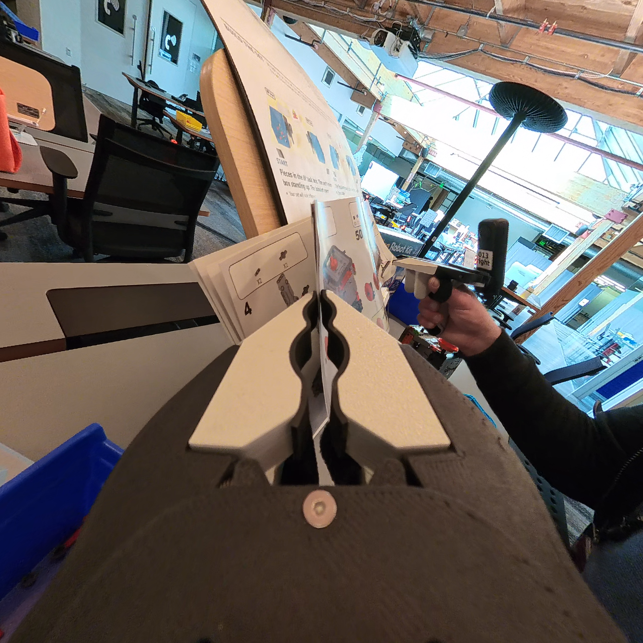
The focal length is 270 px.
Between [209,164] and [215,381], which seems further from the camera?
[209,164]

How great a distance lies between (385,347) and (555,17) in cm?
505.0

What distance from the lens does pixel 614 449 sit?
0.37 metres

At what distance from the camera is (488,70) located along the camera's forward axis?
3.50 m

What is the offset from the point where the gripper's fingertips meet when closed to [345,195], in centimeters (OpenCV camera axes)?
(2.8, -13.6, 17.4)

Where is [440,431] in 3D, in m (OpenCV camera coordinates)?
(0.029, 0.027, 0.067)

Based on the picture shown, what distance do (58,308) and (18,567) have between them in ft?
0.92

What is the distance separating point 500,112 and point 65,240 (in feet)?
7.52

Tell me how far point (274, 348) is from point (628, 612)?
1.557 feet

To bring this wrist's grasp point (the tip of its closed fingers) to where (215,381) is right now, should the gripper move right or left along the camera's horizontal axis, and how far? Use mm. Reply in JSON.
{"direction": "left", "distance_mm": 32}

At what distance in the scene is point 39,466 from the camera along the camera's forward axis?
0.486 feet

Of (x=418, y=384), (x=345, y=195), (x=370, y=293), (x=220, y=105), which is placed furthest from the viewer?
(x=345, y=195)

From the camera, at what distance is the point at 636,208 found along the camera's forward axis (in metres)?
4.23

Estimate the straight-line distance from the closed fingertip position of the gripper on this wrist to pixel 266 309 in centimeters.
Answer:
3.4

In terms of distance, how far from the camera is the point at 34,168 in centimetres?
116.3

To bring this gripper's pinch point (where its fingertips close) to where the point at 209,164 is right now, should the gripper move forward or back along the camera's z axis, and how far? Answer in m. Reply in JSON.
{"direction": "forward", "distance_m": 1.088}

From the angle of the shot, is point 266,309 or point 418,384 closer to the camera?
point 418,384

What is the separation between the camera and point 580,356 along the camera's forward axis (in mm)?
4543

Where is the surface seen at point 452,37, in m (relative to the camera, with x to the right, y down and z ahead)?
(1.774, -3.831, 3.641)

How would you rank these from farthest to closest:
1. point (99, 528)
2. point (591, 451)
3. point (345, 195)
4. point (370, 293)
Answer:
point (591, 451), point (345, 195), point (370, 293), point (99, 528)

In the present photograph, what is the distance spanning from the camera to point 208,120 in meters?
0.14

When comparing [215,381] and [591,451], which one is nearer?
[215,381]

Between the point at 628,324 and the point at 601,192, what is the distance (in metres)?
2.24

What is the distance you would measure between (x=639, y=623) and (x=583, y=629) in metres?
0.43

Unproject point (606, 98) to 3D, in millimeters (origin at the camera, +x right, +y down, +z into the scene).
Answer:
(3109, -2436, 2944)

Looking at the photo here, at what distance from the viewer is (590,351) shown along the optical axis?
4604 mm

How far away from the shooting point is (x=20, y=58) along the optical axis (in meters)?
1.56
